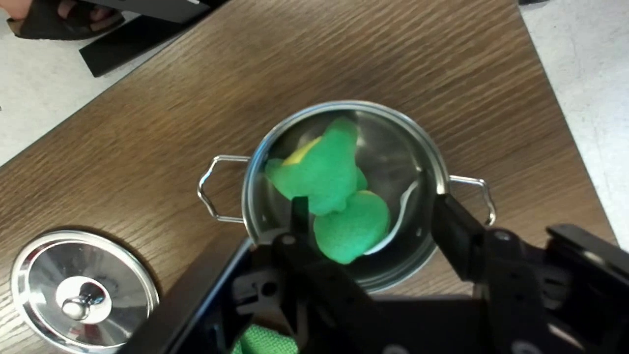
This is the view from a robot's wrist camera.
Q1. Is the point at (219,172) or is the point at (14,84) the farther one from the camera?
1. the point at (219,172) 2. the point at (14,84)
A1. 2

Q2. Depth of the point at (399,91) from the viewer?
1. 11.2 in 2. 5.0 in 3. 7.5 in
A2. 3

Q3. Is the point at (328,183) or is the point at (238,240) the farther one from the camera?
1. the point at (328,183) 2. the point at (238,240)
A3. 1

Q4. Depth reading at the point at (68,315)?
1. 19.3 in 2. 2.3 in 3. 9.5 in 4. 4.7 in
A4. 3

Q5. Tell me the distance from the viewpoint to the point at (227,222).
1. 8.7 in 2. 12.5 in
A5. 1

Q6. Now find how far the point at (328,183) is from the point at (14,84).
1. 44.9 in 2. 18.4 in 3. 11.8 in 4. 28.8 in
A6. 1

